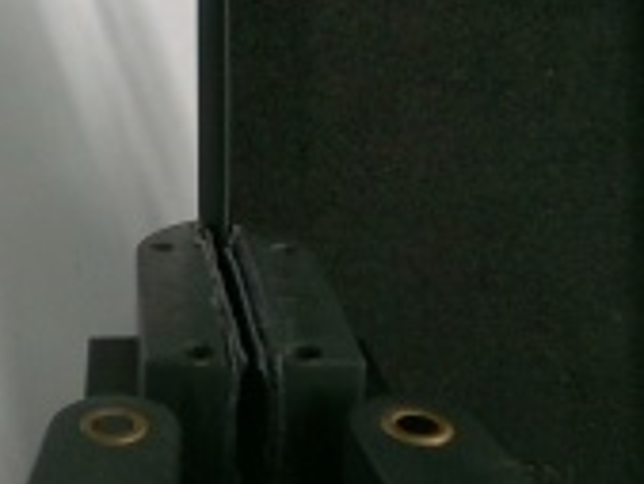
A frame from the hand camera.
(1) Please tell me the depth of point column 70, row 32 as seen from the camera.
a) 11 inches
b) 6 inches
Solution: b)
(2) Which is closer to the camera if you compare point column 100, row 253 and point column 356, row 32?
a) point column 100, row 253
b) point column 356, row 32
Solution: b)
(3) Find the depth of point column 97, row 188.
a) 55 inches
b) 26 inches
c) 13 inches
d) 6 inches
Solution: d)
